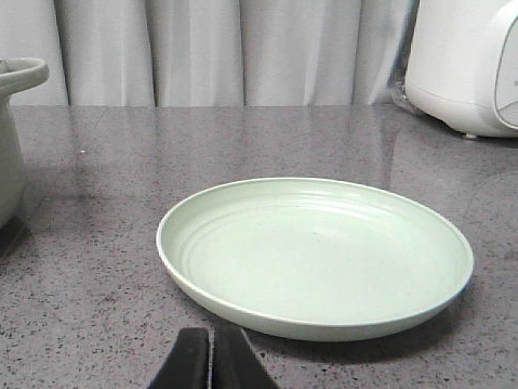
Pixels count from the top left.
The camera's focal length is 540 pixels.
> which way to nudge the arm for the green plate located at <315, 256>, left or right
Right.
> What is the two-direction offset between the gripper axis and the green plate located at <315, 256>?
2.9 inches to the right, 2.9 inches down.
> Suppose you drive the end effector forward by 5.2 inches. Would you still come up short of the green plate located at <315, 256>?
Yes.
